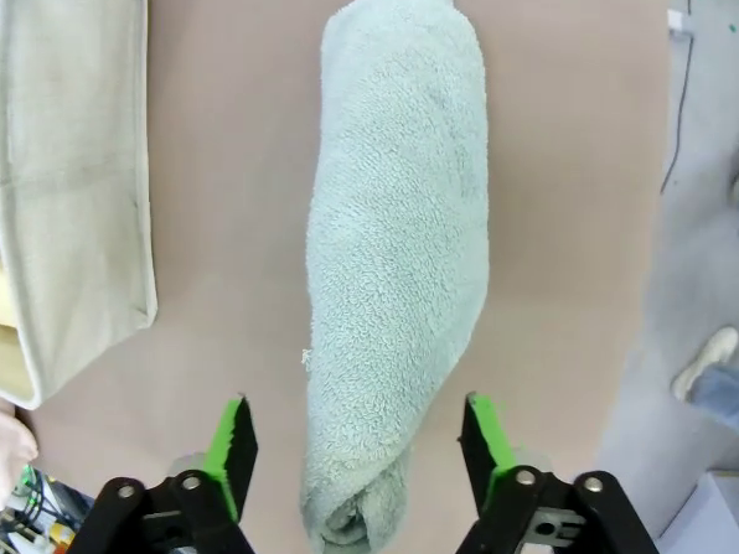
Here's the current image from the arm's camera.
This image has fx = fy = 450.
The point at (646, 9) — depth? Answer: Roughly 8.3 inches.
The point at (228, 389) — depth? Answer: Roughly 13.8 inches.
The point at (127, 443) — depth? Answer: Roughly 15.9 inches.
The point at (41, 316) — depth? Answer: Roughly 8.3 inches.
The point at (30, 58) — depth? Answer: Roughly 6.6 inches.
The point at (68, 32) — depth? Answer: Roughly 7.5 inches.
